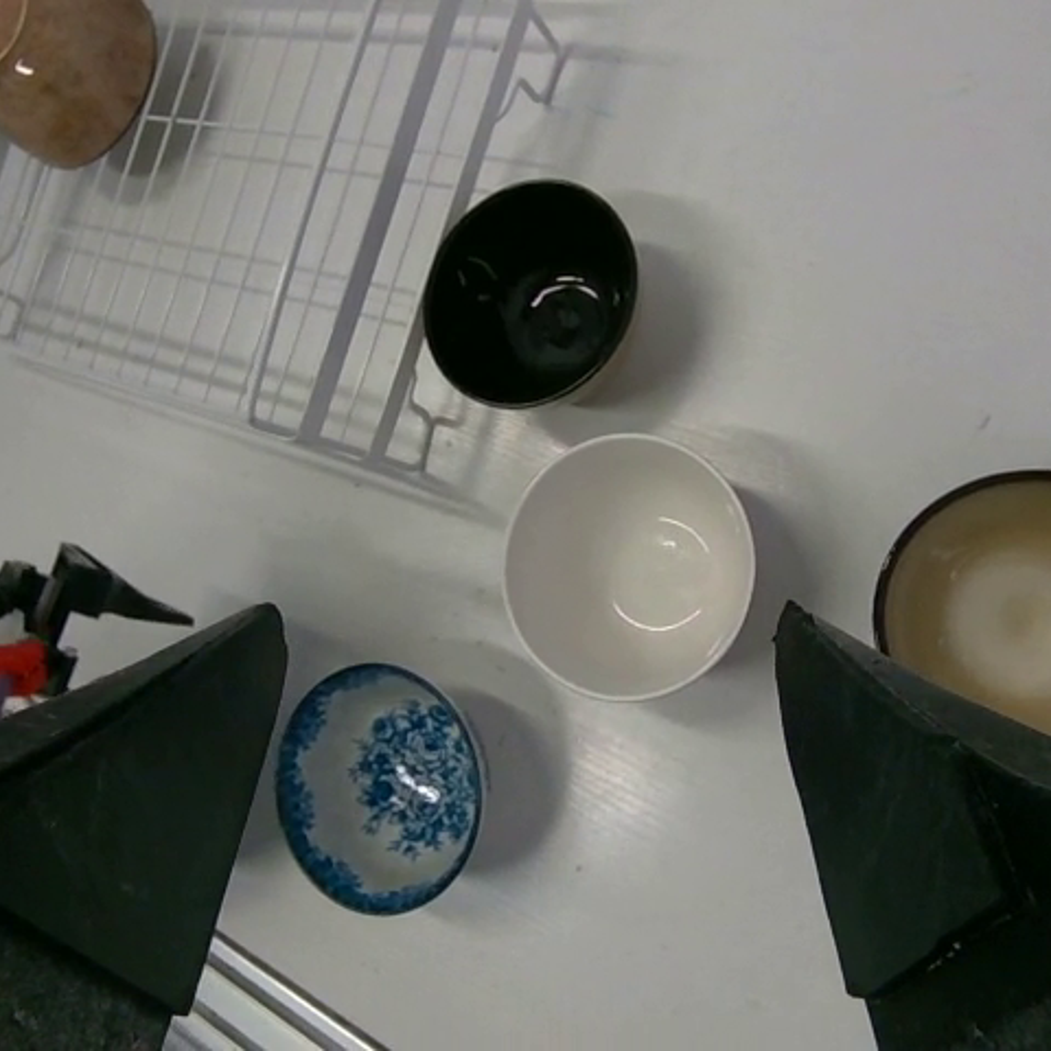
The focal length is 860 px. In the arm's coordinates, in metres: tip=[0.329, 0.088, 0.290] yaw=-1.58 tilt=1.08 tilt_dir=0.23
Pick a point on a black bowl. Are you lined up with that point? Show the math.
Black bowl: at (530, 283)
Going straight down, the gripper lands at: (790, 644)
Gap right in the picture ≈ -0.124 m
Gap up in the picture ≈ 0.188 m
Picture right, in the arm's axes = (cos(yaw), sin(yaw)) = (cos(-1.58), sin(-1.58)) = (-0.009, -1.000)
Picture up, in the arm's axes = (-sin(yaw), cos(yaw)) = (1.000, -0.009)
Move = gap right × picture right + gap up × picture up = -0.124 × (-0.009, -1.000) + 0.188 × (1.000, -0.009) = (0.189, 0.122) m
Target = tip + move = (0.329, 0.088) + (0.189, 0.122) = (0.518, 0.210) m
Distance to move = √(0.189² + 0.122²) = 0.225 m
Lined up (within 0.02 m)? 0.225 ≥ 0.02, so no
